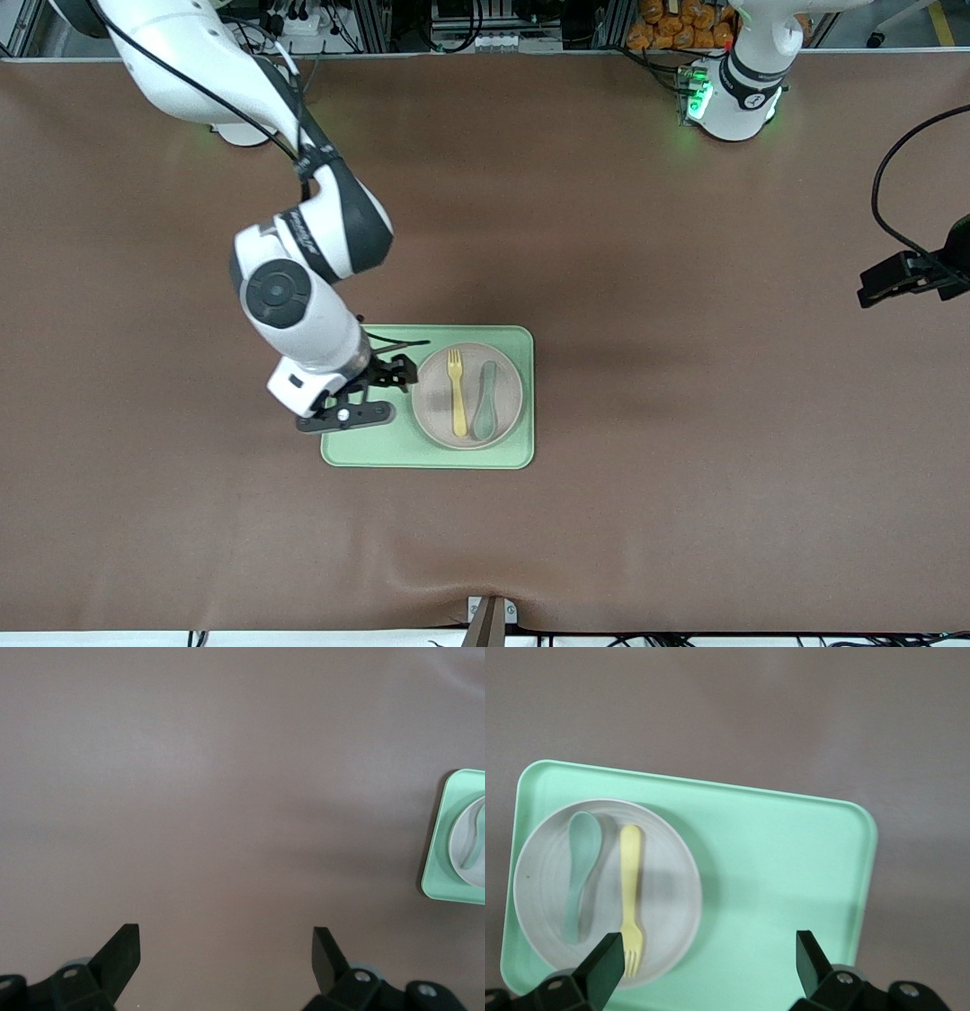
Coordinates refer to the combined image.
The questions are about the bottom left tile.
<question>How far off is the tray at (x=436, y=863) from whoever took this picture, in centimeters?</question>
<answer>59.2 cm.</answer>
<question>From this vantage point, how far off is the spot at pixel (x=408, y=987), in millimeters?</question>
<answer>99 mm.</answer>
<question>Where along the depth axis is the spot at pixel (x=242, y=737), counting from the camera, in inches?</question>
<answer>21.9 in.</answer>
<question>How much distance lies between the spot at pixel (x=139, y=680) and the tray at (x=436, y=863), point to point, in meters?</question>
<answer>0.678 m.</answer>
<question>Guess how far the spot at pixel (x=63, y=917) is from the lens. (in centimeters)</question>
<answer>61.5 cm.</answer>
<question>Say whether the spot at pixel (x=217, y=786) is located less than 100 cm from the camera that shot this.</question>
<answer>Yes.</answer>
